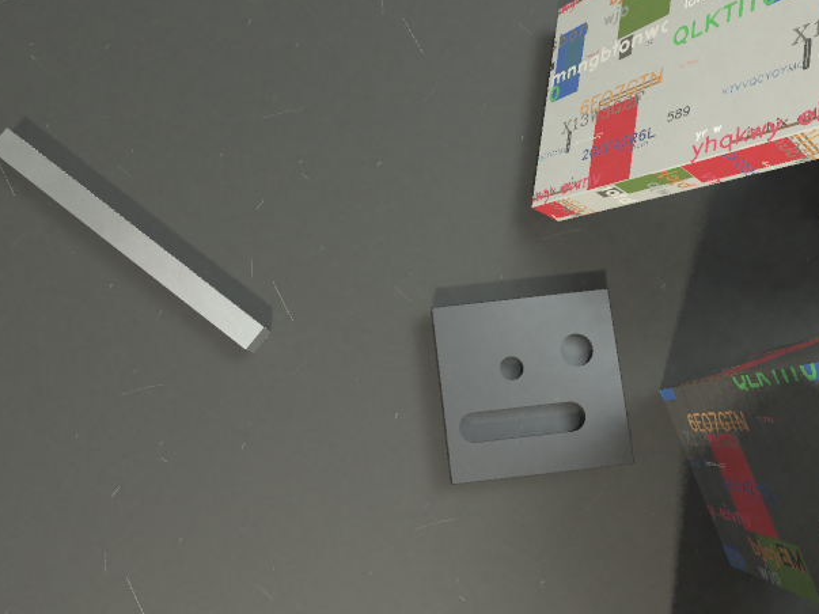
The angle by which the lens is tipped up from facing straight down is 12°.
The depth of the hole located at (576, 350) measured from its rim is 7 mm.
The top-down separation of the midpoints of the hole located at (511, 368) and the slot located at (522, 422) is 25 mm.
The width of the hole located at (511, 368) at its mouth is 11 mm.
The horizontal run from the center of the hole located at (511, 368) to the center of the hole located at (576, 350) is 31 mm.
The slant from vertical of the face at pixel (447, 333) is 90°.
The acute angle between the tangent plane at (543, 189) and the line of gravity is 38°.
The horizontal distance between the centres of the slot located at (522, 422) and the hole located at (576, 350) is 41 mm.
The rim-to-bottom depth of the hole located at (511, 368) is 9 mm.
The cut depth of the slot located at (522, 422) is 10 mm.
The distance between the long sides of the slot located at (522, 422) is 14 mm.
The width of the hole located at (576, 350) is 15 mm.
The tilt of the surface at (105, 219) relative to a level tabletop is 0°.
